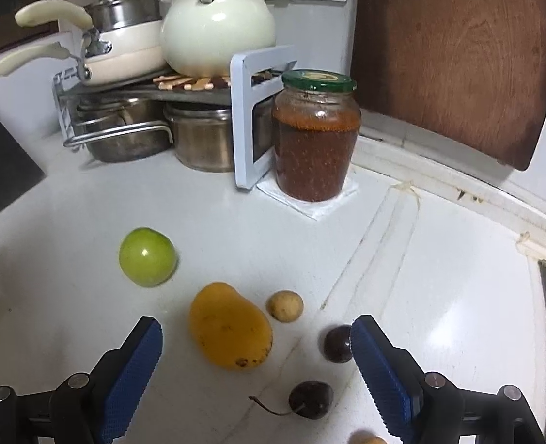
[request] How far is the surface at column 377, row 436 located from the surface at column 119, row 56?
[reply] approx. 52.7cm
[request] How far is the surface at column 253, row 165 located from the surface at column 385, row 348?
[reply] approx. 29.1cm
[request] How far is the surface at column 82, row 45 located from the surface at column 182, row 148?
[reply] approx. 25.3cm
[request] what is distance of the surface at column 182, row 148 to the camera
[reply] approx. 40.7cm
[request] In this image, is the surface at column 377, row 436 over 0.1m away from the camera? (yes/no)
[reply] yes
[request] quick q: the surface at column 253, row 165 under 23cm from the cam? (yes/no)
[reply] no
